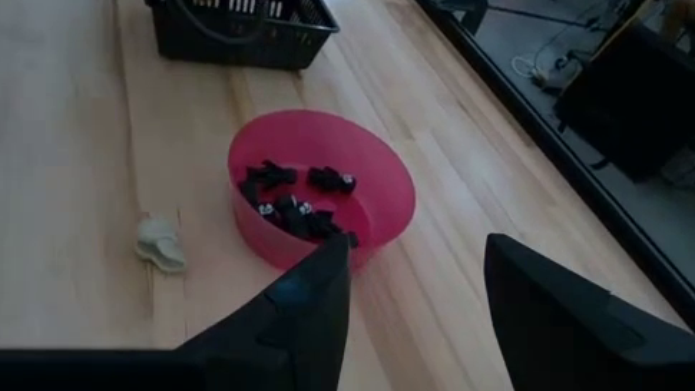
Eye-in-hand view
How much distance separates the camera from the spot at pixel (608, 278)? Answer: around 383 mm
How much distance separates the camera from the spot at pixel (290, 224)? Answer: around 292 mm
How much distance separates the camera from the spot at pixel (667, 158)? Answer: around 2043 mm
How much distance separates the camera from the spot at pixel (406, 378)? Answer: around 267 mm
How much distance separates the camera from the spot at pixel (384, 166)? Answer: around 330 mm
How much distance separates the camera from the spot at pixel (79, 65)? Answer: around 352 mm
